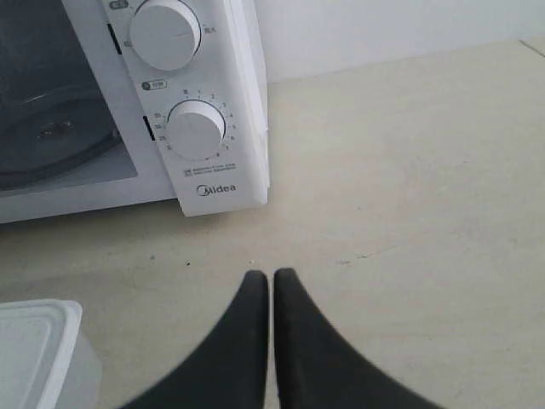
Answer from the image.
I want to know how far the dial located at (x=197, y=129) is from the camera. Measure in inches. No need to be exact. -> 13 in
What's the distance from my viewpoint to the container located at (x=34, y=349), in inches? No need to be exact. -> 9 in
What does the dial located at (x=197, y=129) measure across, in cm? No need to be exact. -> 4 cm
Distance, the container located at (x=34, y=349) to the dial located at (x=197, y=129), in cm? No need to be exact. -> 18 cm
